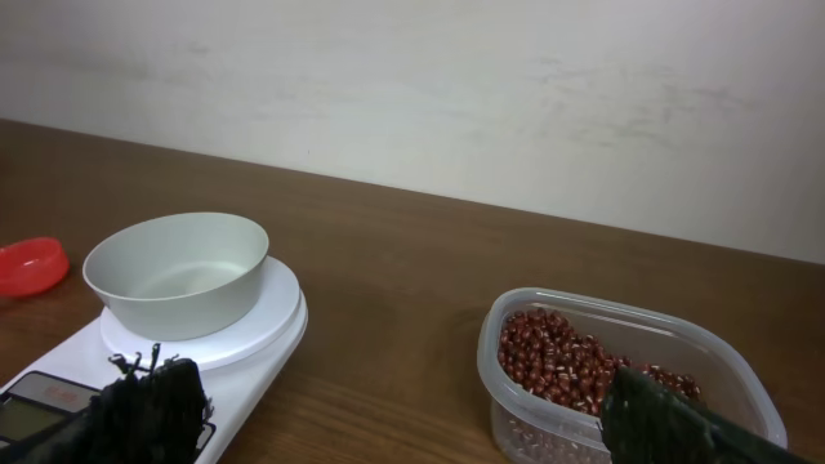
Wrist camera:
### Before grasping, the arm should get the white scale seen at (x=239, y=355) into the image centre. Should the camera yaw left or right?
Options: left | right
left

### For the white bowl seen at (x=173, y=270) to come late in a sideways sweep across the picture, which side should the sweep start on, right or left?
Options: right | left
right

